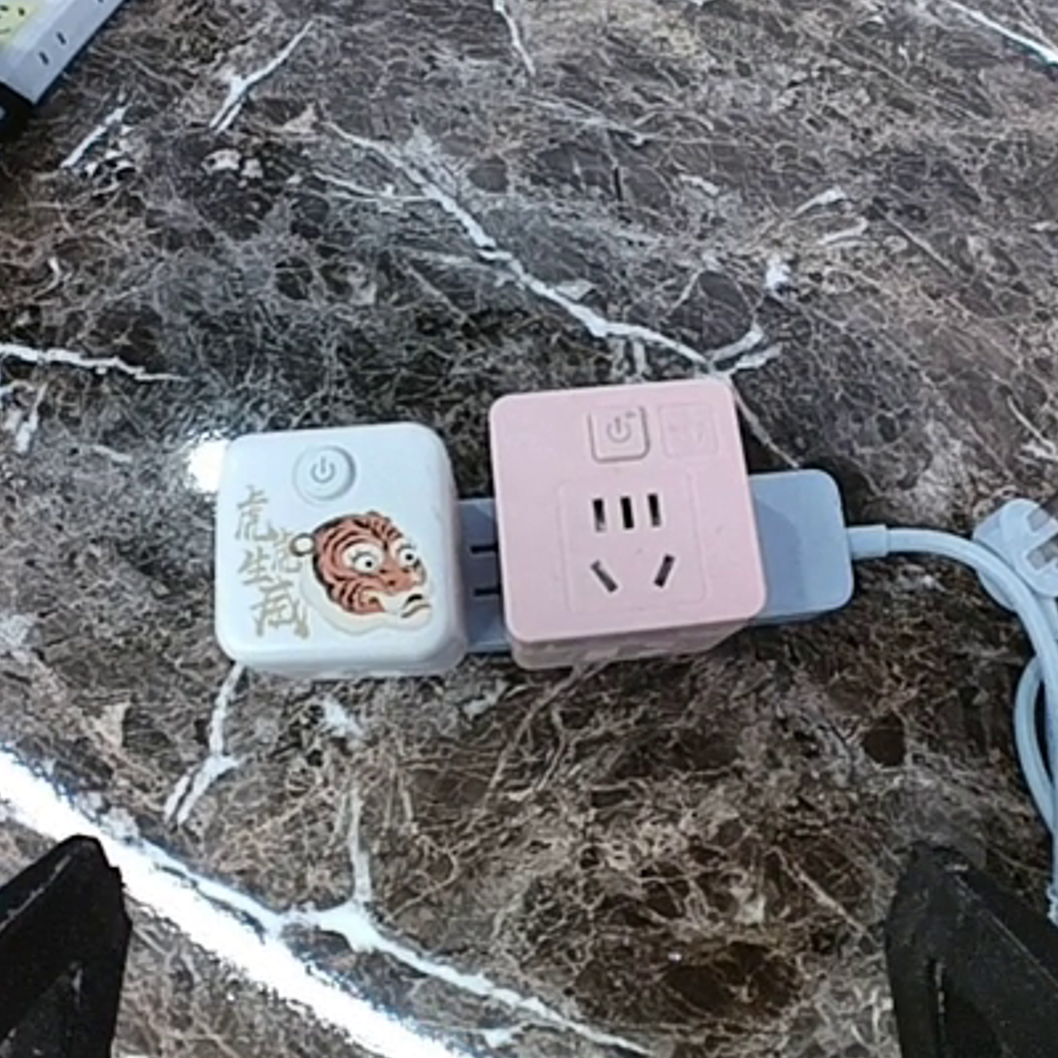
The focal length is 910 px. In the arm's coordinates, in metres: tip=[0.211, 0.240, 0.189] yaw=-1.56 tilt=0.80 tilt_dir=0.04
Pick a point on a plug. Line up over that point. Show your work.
Plug: at (335, 521)
Where the gripper would land: (529, 820)
Offset right in the image: about -0.044 m
Offset up in the image: about 0.072 m
Image right, in the arm's axes = (cos(yaw), sin(yaw)) = (cos(-1.56), sin(-1.56)) = (0.011, -1.000)
Image up, in the arm's axes = (-sin(yaw), cos(yaw)) = (1.000, 0.011)
Move = offset right * image right + offset up * image up = -0.044 * (0.011, -1.000) + 0.072 * (1.000, 0.011) = (0.072, 0.045) m
New position = tip + move = (0.211, 0.240) + (0.072, 0.045) = (0.283, 0.285) m
Distance to move = sqrt(0.072^2 + 0.045^2) = 0.085 m
Lined up before the move (within 0.02 m)? 0.085 >= 0.02, so no
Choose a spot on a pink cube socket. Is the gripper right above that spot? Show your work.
Pink cube socket: at (629, 560)
Where the gripper would land: (529, 820)
Offset right in the image: about 0.024 m
Offset up in the image: about 0.063 m
Image right, in the arm's axes = (cos(yaw), sin(yaw)) = (cos(-1.56), sin(-1.56)) = (0.011, -1.000)
Image up, in the arm's axes = (-sin(yaw), cos(yaw)) = (1.000, 0.011)
Move = offset right * image right + offset up * image up = 0.024 * (0.011, -1.000) + 0.063 * (1.000, 0.011) = (0.063, -0.023) m
New position = tip + move = (0.211, 0.240) + (0.063, -0.023) = (0.274, 0.217) m
Distance to move = sqrt(0.063^2 + (-0.023)^2) = 0.067 m
Lined up (within 0.02 m)? 0.067 >= 0.02, so no
